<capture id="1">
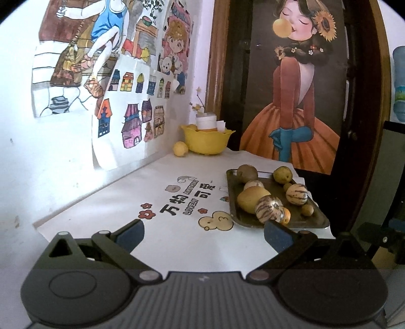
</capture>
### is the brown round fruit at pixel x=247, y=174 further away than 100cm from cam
No.

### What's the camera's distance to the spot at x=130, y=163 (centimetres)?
The spot at x=130, y=163 sits about 47.0cm away.

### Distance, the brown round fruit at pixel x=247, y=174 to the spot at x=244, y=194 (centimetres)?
Approximately 14.2cm.

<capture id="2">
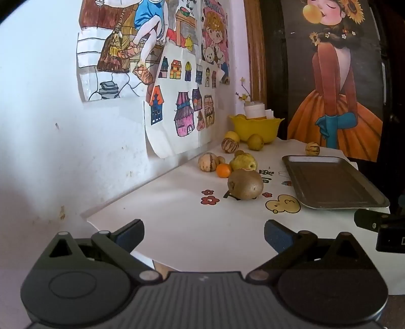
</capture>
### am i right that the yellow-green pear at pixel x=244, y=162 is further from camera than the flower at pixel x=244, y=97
No.

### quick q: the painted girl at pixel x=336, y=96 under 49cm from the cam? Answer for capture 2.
No.

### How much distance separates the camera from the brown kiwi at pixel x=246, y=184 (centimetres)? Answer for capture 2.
Its depth is about 28.8cm.

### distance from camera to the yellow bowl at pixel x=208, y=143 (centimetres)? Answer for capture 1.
I'd estimate 68.3cm.

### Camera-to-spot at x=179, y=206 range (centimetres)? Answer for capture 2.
I'd estimate 29.4cm.

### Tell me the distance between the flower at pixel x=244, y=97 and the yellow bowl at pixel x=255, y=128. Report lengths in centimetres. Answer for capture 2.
17.2cm or so.

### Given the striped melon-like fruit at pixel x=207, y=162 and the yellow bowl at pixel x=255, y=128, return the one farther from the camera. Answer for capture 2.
That would be the yellow bowl.

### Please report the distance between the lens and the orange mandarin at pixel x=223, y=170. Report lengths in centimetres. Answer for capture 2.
39.3cm.

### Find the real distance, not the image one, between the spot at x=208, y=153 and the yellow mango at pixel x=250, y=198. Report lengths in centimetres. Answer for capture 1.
About 40.3cm.

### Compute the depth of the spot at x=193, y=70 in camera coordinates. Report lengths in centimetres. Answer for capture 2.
It's about 43.6cm away.

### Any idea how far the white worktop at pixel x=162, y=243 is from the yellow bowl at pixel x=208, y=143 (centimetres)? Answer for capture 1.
It's about 48.5cm.

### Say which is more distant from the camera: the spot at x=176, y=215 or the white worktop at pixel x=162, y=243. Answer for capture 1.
The more distant is the spot at x=176, y=215.

